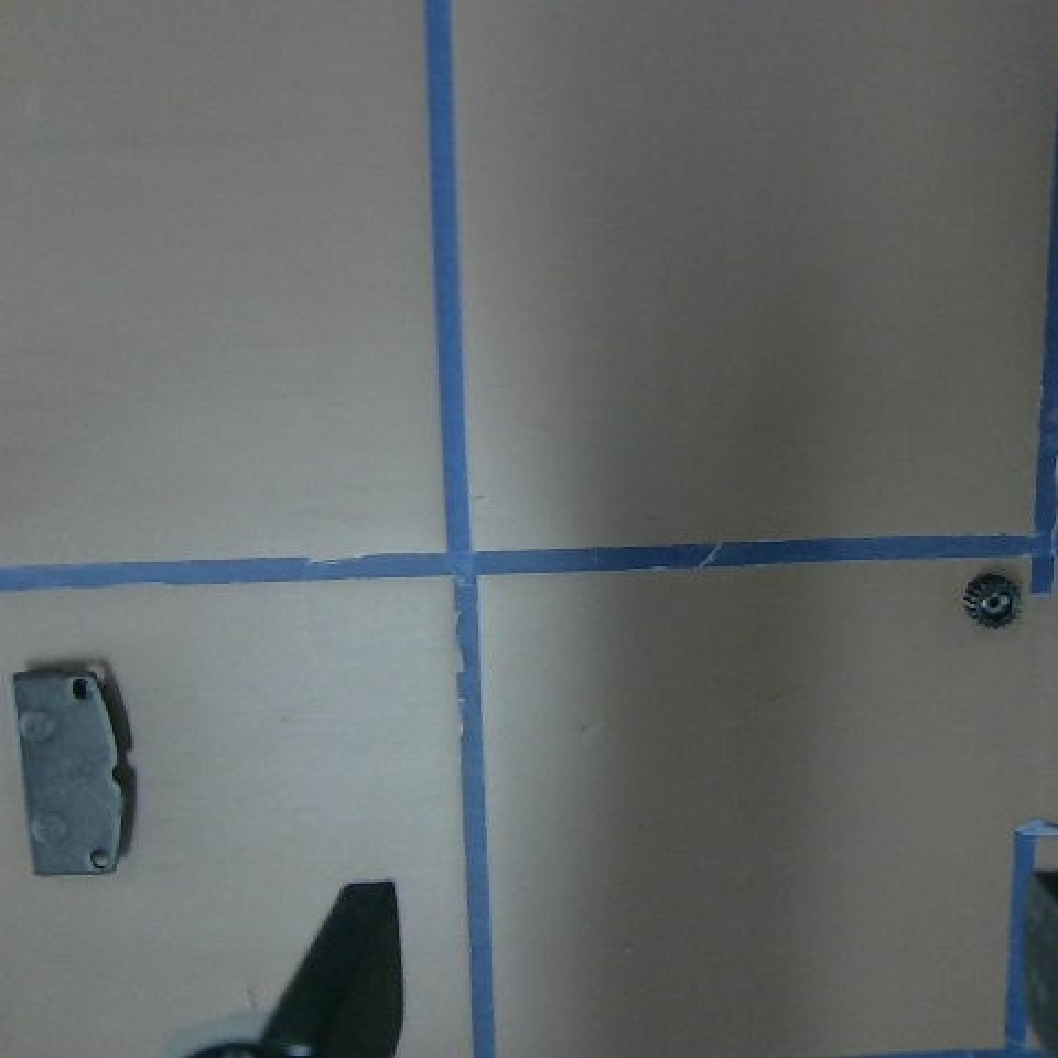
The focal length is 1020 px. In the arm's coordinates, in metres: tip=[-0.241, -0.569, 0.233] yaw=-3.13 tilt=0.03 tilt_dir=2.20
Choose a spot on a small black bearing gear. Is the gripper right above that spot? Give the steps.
Small black bearing gear: at (992, 596)
Where the gripper would land: (645, 580)
Error right in the picture ≈ 0.144 m
Error up in the picture ≈ -0.009 m
Picture right, in the arm's axes = (cos(yaw), sin(yaw)) = (cos(-3.13), sin(-3.13)) = (-1.000, -0.012)
Picture up, in the arm's axes = (-sin(yaw), cos(yaw)) = (0.012, -1.000)
Move = error right × picture right + error up × picture up = 0.144 × (-1.000, -0.012) + (-0.009) × (0.012, -1.000) = (-0.144, 0.007) m
Target = tip + move = (-0.241, -0.569) + (-0.144, 0.007) = (-0.385, -0.562) m
Length of the move = √((-0.144)² + 0.007²) = 0.144 m
Lined up (within 0.02 m)? 0.144 ≥ 0.02, so no
